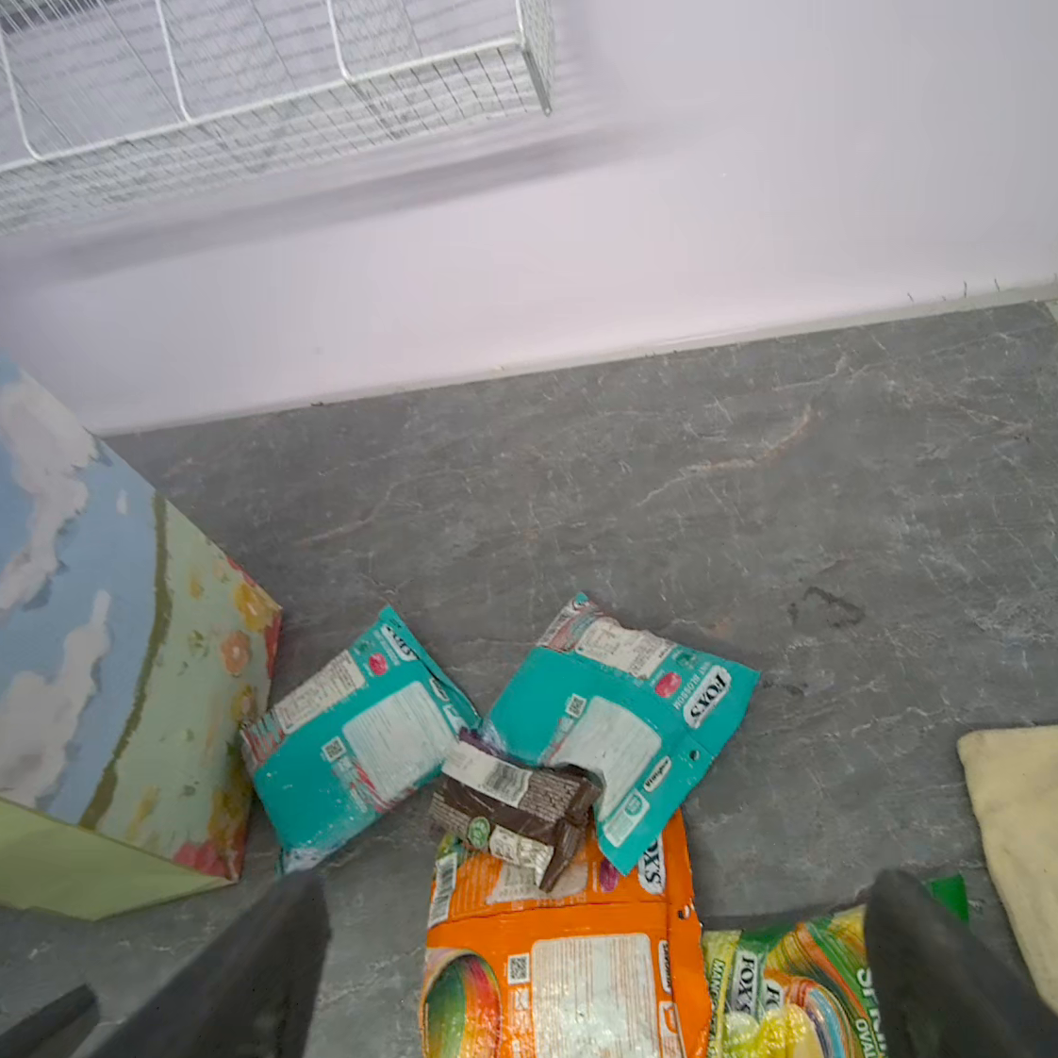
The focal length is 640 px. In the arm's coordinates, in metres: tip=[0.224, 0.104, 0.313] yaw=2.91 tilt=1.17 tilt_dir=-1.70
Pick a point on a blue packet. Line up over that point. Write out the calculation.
Blue packet: at (354, 740)
Where the gripper would land: (722, 1041)
Offset right in the picture ~ -0.223 m
Offset up in the picture ~ 0.155 m
Picture right, in the arm's axes = (cos(yaw), sin(yaw)) = (cos(2.91), sin(2.91)) = (-0.973, 0.230)
Picture up, in the arm's axes = (-sin(yaw), cos(yaw)) = (-0.230, -0.973)
Move = offset right * picture right + offset up * picture up = -0.223 * (-0.973, 0.230) + 0.155 * (-0.230, -0.973) = (0.181, -0.202) m
Target = tip + move = (0.224, 0.104) + (0.181, -0.202) = (0.405, -0.098) m
Length of the move = sqrt(0.181**2 + (-0.202)**2) = 0.271 m
Lined up before the move (within 0.02 m)? 0.271 >= 0.02, so no
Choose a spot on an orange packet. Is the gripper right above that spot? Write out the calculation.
Orange packet: at (561, 987)
Where the gripper would land: (722, 1041)
Offset right in the picture ~ -0.077 m
Offset up in the picture ~ 0.021 m
Picture right, in the arm's axes = (cos(yaw), sin(yaw)) = (cos(2.91), sin(2.91)) = (-0.973, 0.230)
Picture up, in the arm's axes = (-sin(yaw), cos(yaw)) = (-0.230, -0.973)
Move = offset right * picture right + offset up * picture up = -0.077 * (-0.973, 0.230) + 0.021 * (-0.230, -0.973) = (0.070, -0.038) m
Target = tip + move = (0.224, 0.104) + (0.070, -0.038) = (0.294, 0.066) m
Length of the move = sqrt(0.070**2 + (-0.038)**2) = 0.080 m
Lined up (within 0.02 m)? 0.080 >= 0.02, so no
